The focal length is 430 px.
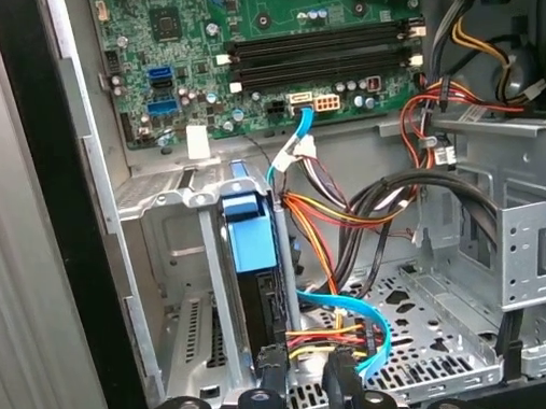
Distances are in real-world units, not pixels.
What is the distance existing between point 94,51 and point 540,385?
36.0 cm

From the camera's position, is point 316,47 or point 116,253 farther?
point 316,47

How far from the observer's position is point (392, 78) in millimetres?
350

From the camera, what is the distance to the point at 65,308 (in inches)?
14.78

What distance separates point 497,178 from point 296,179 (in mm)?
156

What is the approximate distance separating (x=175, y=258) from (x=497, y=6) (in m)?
0.35

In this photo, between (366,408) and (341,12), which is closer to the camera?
(366,408)

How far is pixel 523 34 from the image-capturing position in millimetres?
364

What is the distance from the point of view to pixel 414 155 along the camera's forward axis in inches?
13.79

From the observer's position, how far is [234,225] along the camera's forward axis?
21.4 centimetres

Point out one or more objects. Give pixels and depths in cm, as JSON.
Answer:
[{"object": "disk", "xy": [251, 264], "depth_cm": 21.9}]

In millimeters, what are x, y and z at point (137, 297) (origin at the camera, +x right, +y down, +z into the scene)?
(-66, 45, 205)

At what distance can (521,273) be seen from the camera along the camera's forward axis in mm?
236

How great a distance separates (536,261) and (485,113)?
14.1 centimetres

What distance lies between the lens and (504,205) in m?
0.28

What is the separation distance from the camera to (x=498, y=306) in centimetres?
24.3

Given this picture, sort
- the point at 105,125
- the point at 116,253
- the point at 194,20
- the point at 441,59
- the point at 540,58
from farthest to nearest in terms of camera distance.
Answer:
the point at 540,58
the point at 441,59
the point at 194,20
the point at 105,125
the point at 116,253

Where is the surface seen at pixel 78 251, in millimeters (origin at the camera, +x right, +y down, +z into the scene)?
(-87, 21, 189)
